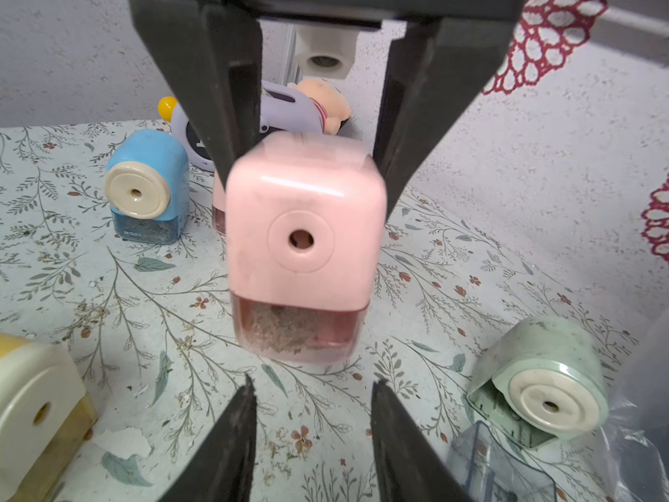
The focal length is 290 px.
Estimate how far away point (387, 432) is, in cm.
8.0
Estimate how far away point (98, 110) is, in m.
0.471
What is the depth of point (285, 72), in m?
0.693
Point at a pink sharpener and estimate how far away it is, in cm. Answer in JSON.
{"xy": [305, 186], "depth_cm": 8.6}
